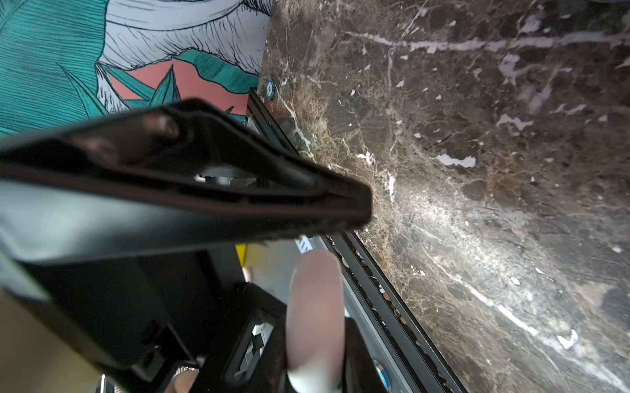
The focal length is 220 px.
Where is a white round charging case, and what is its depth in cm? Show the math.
Pixel: (314, 306)
Edge pixels: (285, 321), (344, 321)
Apparent span = 344 - 285 = 59 px
Actual span ≈ 2.0 cm
Distance = focal length * actual span / apparent span = 220 * 2.0 / 59 = 7.5 cm
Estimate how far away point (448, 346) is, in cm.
20.7
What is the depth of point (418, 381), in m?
0.239
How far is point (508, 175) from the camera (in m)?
0.162
